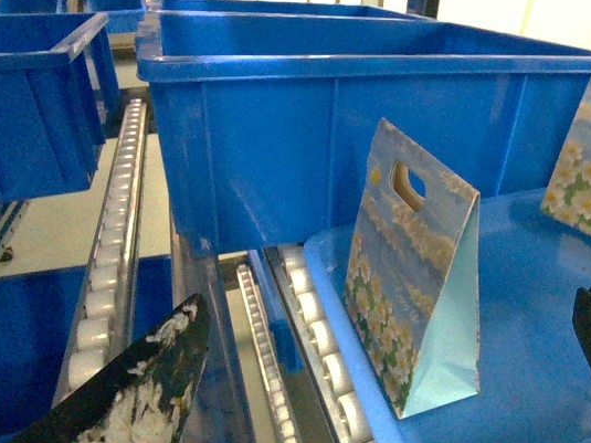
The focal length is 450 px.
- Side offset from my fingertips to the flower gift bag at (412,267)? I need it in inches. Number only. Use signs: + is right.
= +0.9
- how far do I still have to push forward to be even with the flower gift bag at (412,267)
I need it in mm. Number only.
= 129
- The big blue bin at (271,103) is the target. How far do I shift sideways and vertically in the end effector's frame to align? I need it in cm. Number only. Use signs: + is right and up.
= (-7.5, -3.6)
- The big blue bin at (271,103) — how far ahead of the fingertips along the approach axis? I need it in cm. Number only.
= 26.0
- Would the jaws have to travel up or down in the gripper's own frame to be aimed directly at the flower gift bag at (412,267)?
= down
